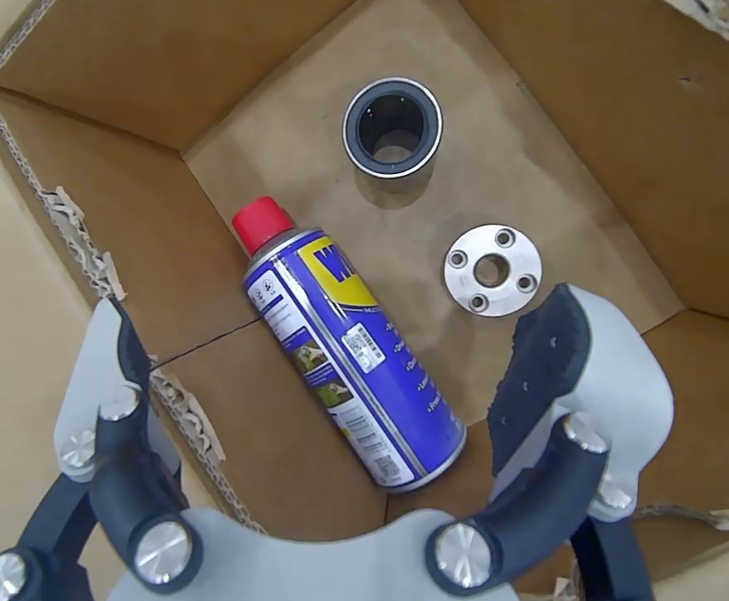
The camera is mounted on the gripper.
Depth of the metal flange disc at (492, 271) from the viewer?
I'd say 26.2 cm.
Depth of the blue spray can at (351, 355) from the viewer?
I'd say 22.8 cm.
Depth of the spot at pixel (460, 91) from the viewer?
I'd say 25.7 cm.
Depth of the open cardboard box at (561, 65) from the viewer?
I'd say 19.8 cm.
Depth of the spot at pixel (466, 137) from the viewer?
I'd say 26.1 cm.
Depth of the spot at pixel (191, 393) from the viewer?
I'd say 17.1 cm.
